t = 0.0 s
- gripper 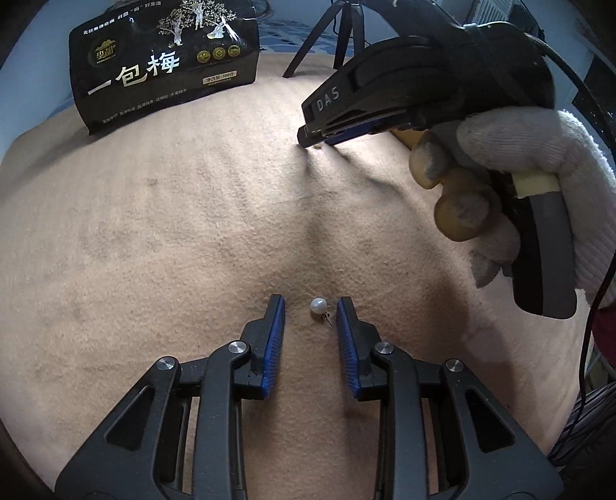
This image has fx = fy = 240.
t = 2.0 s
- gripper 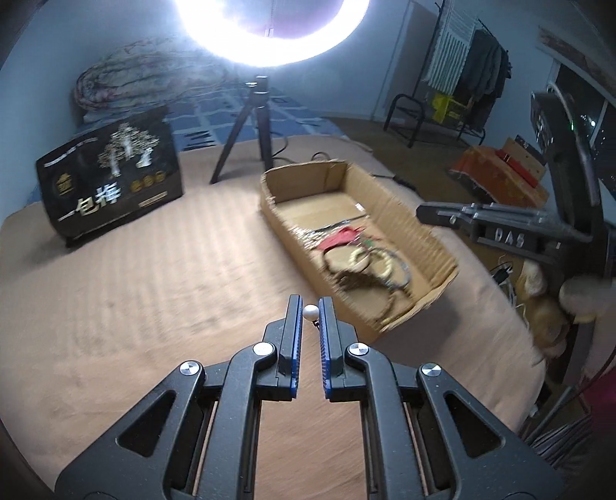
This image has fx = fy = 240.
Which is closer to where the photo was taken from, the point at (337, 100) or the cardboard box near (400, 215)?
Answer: cardboard box near (400, 215)
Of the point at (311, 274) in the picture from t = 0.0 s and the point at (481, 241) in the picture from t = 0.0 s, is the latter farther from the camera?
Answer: No
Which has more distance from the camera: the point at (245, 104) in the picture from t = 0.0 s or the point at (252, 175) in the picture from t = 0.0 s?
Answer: point at (245, 104) in the picture from t = 0.0 s
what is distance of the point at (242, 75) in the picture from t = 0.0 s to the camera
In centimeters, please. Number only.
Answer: 25.1
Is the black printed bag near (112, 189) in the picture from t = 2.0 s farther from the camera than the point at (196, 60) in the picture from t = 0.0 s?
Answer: Yes
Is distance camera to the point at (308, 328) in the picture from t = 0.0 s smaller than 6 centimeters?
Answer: No
